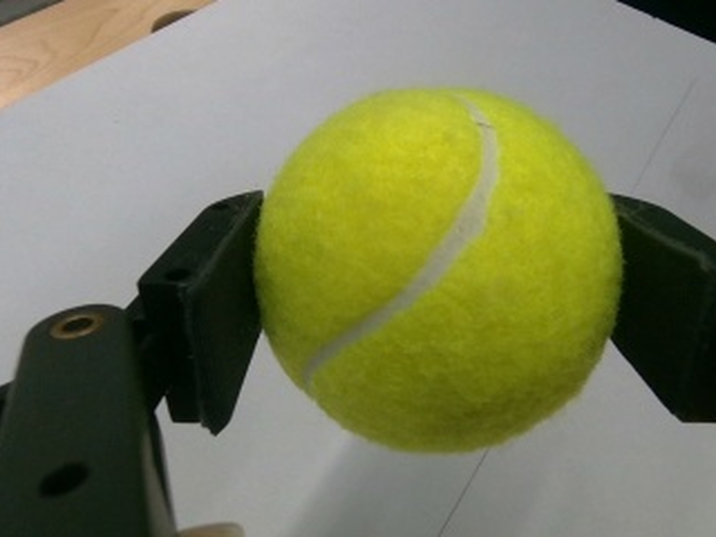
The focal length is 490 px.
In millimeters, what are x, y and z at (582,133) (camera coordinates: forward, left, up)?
(296, -143, 86)

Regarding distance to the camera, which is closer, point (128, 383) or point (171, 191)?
point (128, 383)

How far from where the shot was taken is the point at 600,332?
8.0 centimetres

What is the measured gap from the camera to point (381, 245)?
2.93 inches

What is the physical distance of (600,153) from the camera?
0.944ft

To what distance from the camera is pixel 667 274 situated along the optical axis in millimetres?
81

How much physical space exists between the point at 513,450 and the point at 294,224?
15.0cm

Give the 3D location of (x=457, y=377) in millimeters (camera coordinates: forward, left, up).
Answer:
(74, -15, -17)

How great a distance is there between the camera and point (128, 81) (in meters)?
0.297

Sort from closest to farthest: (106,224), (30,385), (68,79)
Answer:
(30,385), (106,224), (68,79)

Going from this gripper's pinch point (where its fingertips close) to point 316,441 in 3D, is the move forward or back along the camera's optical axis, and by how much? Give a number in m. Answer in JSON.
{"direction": "forward", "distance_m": 0.081}

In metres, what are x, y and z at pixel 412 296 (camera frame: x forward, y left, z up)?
(0.073, -0.008, -0.004)

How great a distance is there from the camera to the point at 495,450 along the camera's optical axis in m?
0.188

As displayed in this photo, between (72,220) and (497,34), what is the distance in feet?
0.984

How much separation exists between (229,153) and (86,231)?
0.080 metres

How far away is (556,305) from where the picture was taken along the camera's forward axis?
0.073 metres

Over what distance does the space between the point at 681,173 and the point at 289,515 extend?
28.8 centimetres

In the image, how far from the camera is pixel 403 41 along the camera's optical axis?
336mm

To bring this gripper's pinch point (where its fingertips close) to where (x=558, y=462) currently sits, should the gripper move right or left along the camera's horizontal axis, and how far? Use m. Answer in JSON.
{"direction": "right", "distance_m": 0.066}

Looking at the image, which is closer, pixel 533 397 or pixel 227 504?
pixel 533 397

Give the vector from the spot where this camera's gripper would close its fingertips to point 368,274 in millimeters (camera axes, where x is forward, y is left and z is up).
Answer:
(-32, 12, -5)

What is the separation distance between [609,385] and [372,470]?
11.1cm

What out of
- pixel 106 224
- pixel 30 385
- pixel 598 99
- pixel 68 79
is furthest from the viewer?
pixel 598 99

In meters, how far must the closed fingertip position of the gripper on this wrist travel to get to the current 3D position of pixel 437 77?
0.245

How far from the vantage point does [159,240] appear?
0.775 ft

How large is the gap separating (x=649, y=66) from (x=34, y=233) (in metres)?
0.401

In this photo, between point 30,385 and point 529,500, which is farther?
point 529,500
